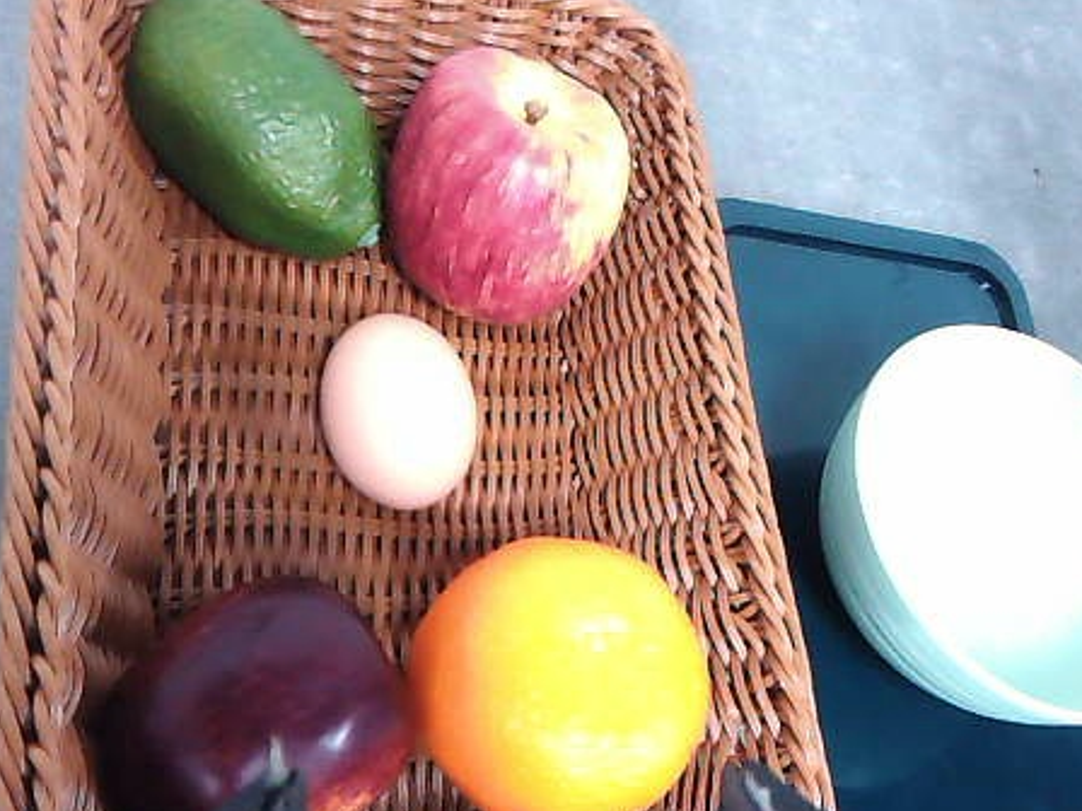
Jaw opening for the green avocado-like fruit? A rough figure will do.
54 mm
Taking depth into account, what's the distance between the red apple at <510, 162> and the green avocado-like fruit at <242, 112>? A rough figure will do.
73 mm
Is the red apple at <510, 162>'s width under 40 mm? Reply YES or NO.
NO
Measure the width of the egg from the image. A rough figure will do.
43 mm
